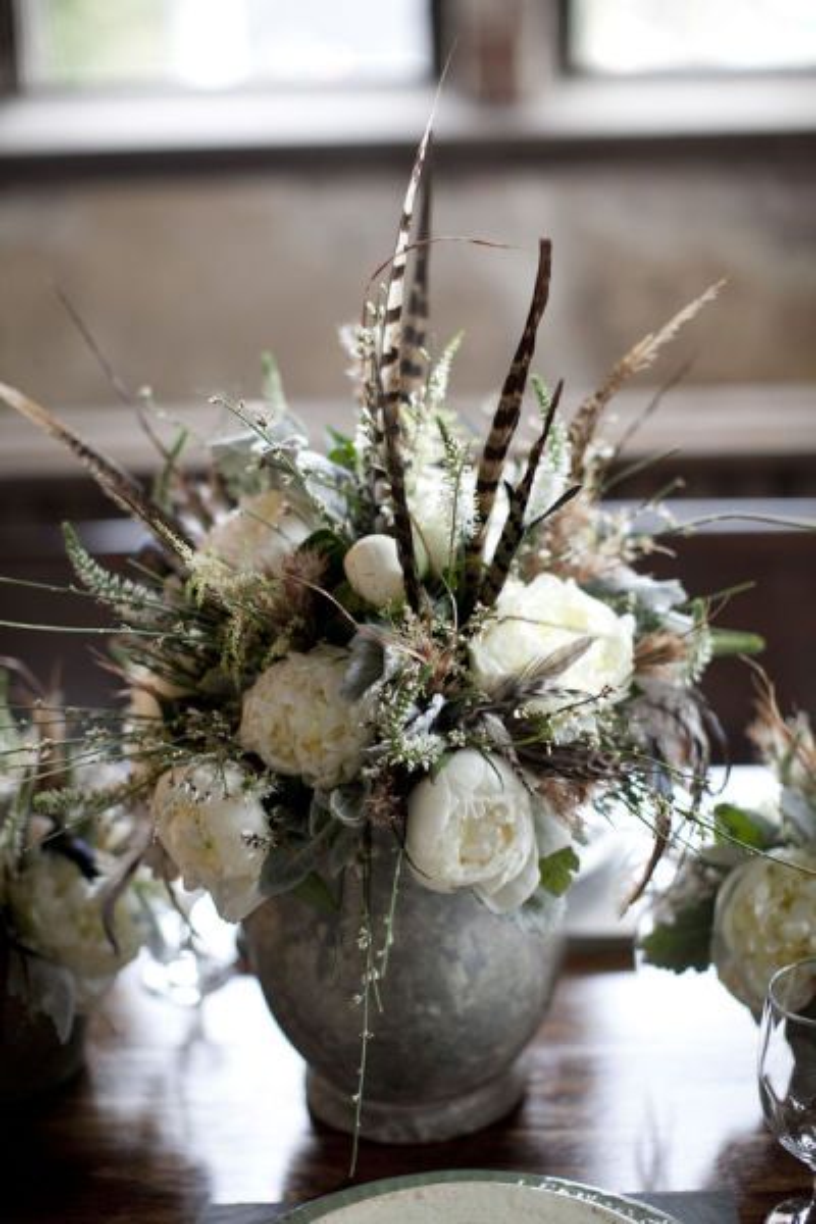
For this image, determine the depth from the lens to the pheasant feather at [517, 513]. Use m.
1.33
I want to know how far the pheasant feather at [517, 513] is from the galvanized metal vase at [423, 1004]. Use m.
0.31
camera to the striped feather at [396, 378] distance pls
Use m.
1.33
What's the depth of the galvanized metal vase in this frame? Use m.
1.44
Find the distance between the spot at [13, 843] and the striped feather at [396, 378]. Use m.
0.41
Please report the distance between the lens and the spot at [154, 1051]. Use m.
1.61
